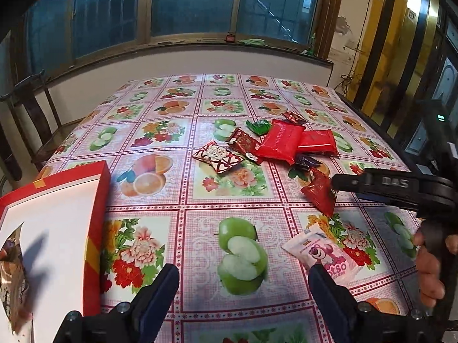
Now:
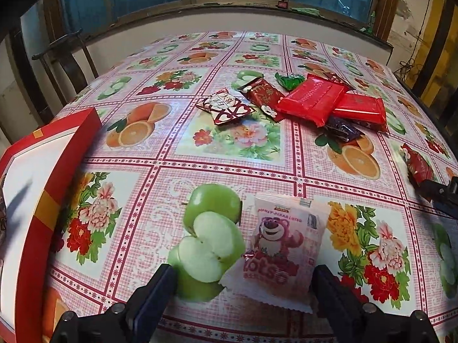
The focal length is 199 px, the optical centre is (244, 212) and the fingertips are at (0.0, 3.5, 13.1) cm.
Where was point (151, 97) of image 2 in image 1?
[147, 149]
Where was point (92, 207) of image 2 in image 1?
[133, 248]
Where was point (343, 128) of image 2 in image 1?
[305, 162]
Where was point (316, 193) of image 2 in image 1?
[299, 211]
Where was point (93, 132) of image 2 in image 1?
[107, 183]
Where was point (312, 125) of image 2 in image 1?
[284, 163]
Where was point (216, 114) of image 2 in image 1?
[216, 164]
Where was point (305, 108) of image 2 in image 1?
[278, 152]
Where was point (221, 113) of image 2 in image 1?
[219, 163]
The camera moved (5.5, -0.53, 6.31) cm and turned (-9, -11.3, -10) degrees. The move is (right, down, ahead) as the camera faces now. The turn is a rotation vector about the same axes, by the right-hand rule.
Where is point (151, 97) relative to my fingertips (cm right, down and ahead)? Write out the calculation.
Same point in image 1: (147, 149)
Lens distortion: too large to triangulate
Depth by eye ≈ 22.3 cm
Right of the camera ≈ -13.1 cm
Down from the camera ≈ -16.3 cm
From the fingertips = (right, down, depth) - fingertips = (-13.1, -16.3, 22.3) - (0.0, 3.5, 13.1) = (-13.1, -19.8, 9.2) cm
Is that point where the fingertips would close? no
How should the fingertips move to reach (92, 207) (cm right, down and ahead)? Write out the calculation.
Same point in image 1: (133, 248)
Lens distortion: too large to triangulate
Depth by eye ≈ 13.6 cm
Right of the camera ≈ -13.3 cm
Down from the camera ≈ -0.5 cm
From the fingertips = (right, down, depth) - fingertips = (-13.3, -0.5, 13.6) - (0.0, 3.5, 13.1) = (-13.3, -4.0, 0.5) cm
Is that point where the fingertips would close? no
